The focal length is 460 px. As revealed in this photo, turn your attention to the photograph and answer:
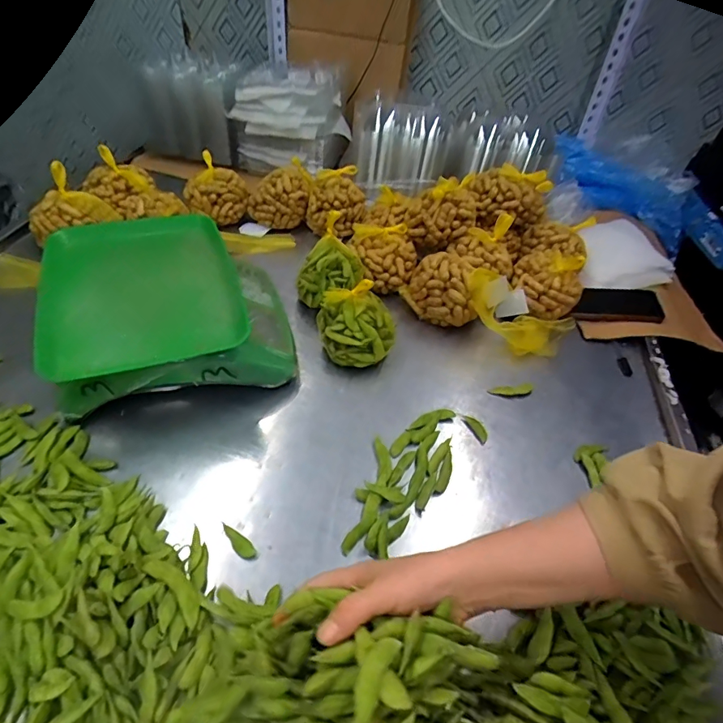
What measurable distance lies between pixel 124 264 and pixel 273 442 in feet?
1.02

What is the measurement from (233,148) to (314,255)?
0.44 metres

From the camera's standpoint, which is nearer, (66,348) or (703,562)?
(703,562)

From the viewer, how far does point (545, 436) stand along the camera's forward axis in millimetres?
606

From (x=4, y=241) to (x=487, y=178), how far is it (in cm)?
80.7

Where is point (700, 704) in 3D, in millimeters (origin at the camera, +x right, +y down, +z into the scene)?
(297, 301, 400)

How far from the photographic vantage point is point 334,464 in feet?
1.83

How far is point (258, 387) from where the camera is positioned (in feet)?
1.96

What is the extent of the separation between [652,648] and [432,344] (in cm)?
44.0

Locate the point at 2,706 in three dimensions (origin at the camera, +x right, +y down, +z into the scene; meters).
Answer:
(-0.281, 0.270, 0.357)

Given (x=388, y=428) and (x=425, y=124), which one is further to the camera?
(x=425, y=124)

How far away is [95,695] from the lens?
0.35m

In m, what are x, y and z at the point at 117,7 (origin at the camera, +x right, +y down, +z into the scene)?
(-0.566, -0.819, 1.057)

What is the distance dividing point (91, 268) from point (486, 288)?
1.792 ft

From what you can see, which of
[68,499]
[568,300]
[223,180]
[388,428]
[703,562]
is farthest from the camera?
[223,180]

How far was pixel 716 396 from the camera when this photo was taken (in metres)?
0.89

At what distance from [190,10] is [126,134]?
405 millimetres

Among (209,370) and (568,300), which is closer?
(209,370)

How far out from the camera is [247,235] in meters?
0.84

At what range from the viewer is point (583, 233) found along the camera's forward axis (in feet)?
2.67

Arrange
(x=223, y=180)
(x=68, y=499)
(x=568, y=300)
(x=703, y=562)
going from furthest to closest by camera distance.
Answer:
(x=223, y=180)
(x=568, y=300)
(x=68, y=499)
(x=703, y=562)

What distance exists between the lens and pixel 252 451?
0.56m

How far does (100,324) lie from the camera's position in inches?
20.88
